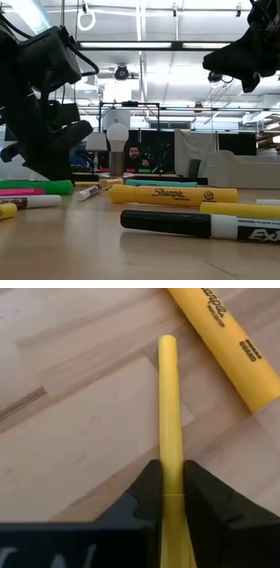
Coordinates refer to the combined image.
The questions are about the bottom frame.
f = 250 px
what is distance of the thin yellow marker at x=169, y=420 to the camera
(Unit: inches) 4.3 inches
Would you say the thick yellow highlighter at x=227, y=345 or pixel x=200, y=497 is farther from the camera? The thick yellow highlighter at x=227, y=345
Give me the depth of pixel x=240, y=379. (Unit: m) 0.111 metres
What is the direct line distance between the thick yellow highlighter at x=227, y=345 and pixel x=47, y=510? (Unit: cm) 10.5 centimetres
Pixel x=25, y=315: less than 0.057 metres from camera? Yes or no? No
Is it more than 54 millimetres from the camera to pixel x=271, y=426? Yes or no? Yes
